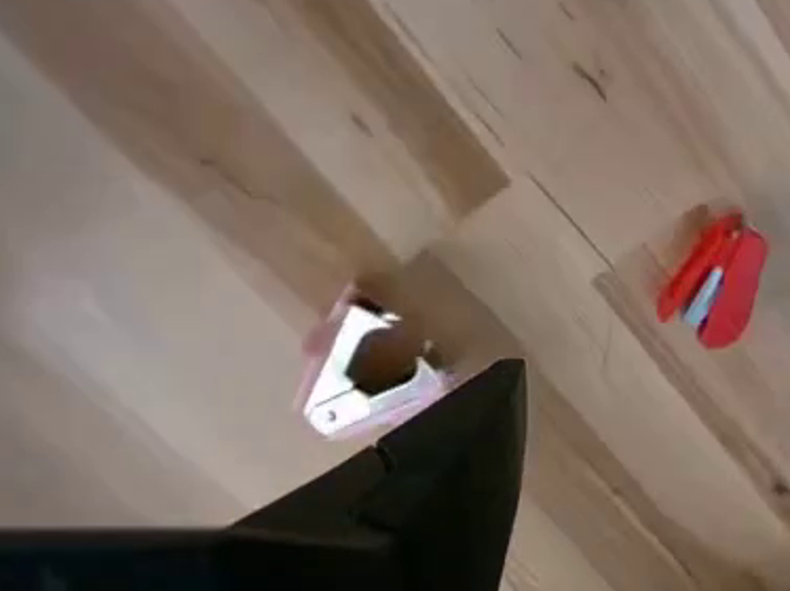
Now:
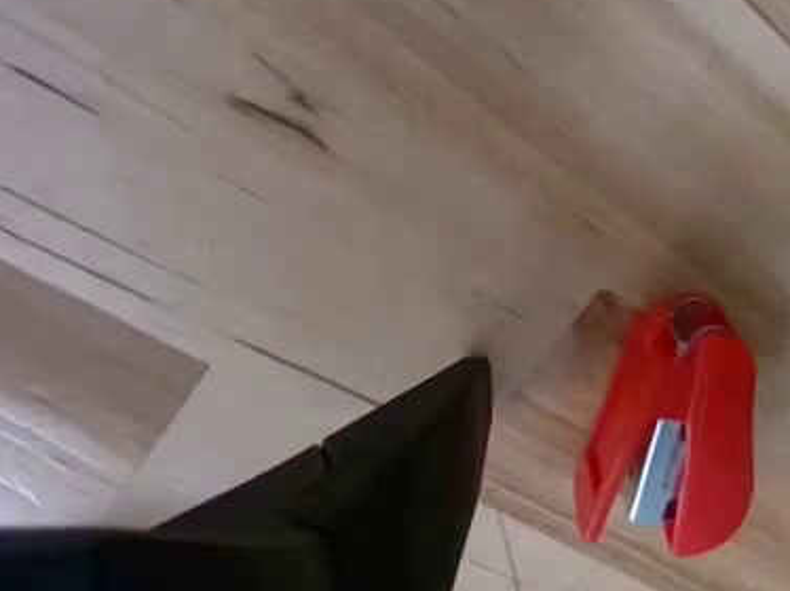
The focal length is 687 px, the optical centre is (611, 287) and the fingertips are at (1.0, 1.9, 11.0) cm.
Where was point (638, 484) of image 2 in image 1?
[691, 304]
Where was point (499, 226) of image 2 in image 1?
[669, 163]
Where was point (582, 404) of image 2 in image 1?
[673, 263]
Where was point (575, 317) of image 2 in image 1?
[685, 212]
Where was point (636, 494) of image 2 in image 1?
[689, 308]
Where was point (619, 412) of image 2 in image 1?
[694, 264]
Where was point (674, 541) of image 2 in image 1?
[702, 338]
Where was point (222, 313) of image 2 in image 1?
[529, 160]
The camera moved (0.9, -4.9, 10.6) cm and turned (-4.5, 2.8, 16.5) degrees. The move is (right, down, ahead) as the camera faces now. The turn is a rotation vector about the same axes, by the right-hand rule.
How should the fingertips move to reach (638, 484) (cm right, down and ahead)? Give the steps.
Match in image 1: (691, 304)
Lens distortion: small
With the camera's turn undone = (691, 304) rotated by (4.5, -2.8, -16.5) degrees = (652, 232)
Shift in y = 232 − 484 = -252 px
Pixels from centre = 232 − 287 = -55 px
Depth = (focal length × move down − pixels from centre × move ahead) ÷ shift = (687 × (-4.9) − (-55) × 10.6) ÷ (-252) = (-3366.3 − (-583)) ÷ (-252) = -2783.3 ÷ (-252) = 11.0 cm
Right of the camera = (x − centre x) × depth ÷ focal length = (638 − 611) × 11.0 ÷ 687 = 0.4 cm
Down from the camera = (y − centre y) × depth ÷ focal length = (484 − 287) × 11.0 ÷ 687 = 3.2 cm
From the fingertips = (right, down, depth) − fingertips = (0.4, 3.2, 11.0) − (1.0, 1.9, 11.0) = (-0.6, 1.3, 0.0) cm
Would closing now pinch that exact spot? maybe
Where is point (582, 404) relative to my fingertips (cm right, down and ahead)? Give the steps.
Match in image 1: (673, 263)
Lens distortion: small
With the camera's turn undone = (673, 263) rotated by (4.5, -2.8, -16.5) degrees = (623, 198)
Shift in y = 198 − 404 = -206 px
Pixels from centre = 198 − 287 = -89 px
Depth = (focal length × move down − pixels from centre × move ahead) ÷ shift = (687 × (-4.9) − (-89) × 10.6) ÷ (-206) = (-3366.3 − (-943.4)) ÷ (-206) = -2422.9 ÷ (-206) = 11.8 cm
Right of the camera = (x − centre x) × depth ÷ focal length = (582 − 611) × 11.8 ÷ 687 = -0.5 cm
Down from the camera = (y − centre y) × depth ÷ focal length = (404 − 287) × 11.8 ÷ 687 = 2.0 cm
From the fingertips = (right, down, depth) − fingertips = (-0.5, 2.0, 11.8) − (1.0, 1.9, 11.0) = (-1.5, 0.1, 0.8) cm
Would closing now pinch that exact spot? maybe
